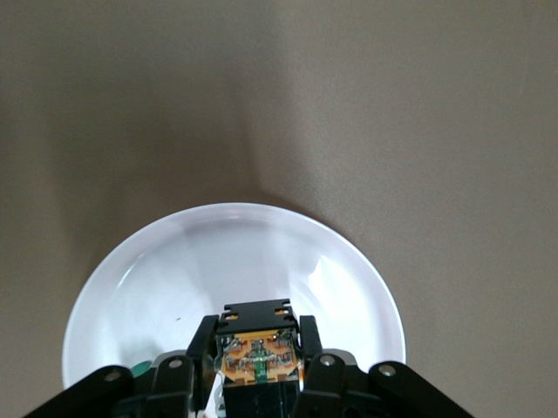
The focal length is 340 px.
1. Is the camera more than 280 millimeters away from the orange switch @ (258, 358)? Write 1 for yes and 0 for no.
0
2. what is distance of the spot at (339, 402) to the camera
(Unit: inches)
The range from the camera to the spot at (339, 402) is 3.5 inches.
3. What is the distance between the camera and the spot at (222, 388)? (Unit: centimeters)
The spot at (222, 388) is at a depth of 13.3 centimeters.
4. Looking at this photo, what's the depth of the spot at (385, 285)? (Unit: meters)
Seen from the camera, the spot at (385, 285) lies at a depth of 0.183 meters.
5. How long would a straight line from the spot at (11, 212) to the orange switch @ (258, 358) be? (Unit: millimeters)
The spot at (11, 212) and the orange switch @ (258, 358) are 154 millimeters apart.
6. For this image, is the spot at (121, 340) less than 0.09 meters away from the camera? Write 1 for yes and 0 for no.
0
